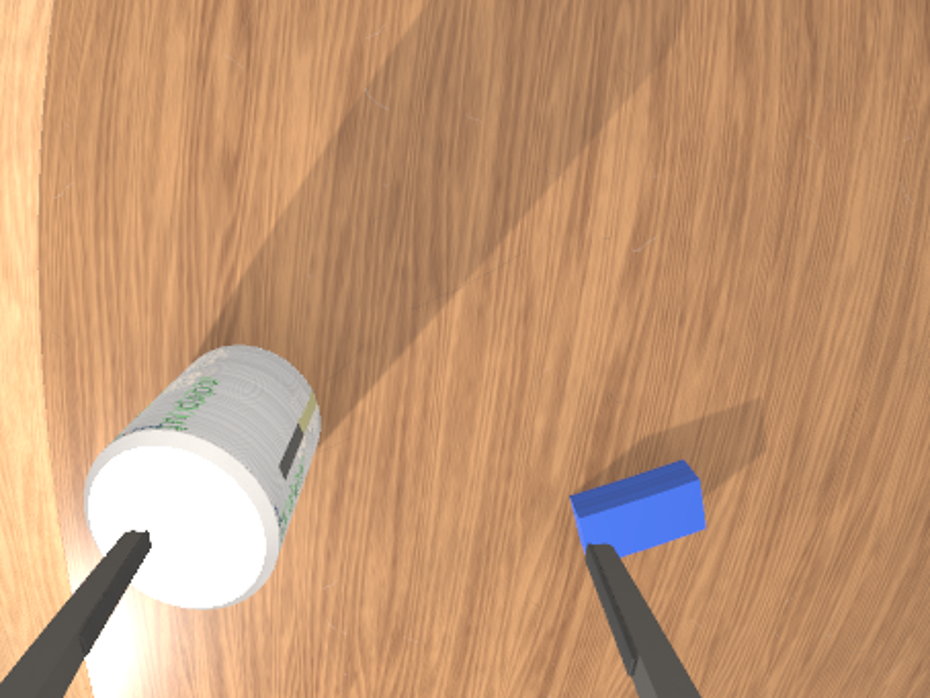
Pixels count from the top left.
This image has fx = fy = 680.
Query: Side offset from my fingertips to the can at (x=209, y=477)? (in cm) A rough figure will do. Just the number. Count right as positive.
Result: -6
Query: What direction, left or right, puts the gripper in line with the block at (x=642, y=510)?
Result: right
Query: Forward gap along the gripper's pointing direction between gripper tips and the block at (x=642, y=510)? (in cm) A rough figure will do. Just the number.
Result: 15
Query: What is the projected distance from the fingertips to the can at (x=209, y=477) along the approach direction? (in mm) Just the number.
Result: 67
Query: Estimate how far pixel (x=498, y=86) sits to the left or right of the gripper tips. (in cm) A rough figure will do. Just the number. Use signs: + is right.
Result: 5
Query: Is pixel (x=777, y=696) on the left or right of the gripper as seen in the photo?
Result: right
